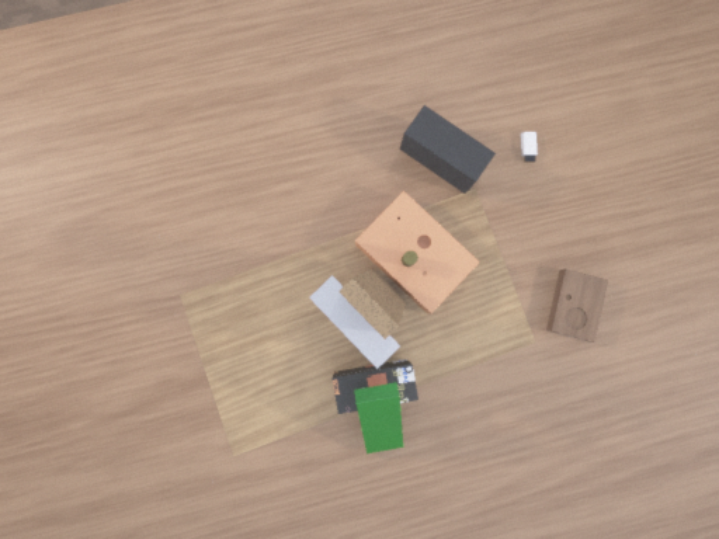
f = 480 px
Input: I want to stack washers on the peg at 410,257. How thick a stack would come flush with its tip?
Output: ~29 mm
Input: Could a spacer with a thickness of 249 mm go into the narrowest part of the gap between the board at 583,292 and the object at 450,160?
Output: no
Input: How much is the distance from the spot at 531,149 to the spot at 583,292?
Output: ~201 mm
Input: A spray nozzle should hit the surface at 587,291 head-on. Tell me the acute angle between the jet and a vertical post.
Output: ~0 deg
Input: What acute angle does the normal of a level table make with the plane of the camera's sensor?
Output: ~85 deg
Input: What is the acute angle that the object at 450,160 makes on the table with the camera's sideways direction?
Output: ~35 deg
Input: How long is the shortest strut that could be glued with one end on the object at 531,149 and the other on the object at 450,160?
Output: ~55 mm
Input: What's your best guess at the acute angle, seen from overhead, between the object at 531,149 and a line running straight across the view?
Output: ~88 deg
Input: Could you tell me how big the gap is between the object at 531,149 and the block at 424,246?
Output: ~151 mm
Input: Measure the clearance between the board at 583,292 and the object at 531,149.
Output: ~149 mm
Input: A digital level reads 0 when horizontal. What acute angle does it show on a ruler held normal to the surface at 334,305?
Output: ~90 deg
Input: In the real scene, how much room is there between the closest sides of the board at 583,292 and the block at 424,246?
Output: ~114 mm
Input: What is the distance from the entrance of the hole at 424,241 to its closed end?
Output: ~10 mm
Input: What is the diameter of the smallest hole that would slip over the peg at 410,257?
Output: ~17 mm
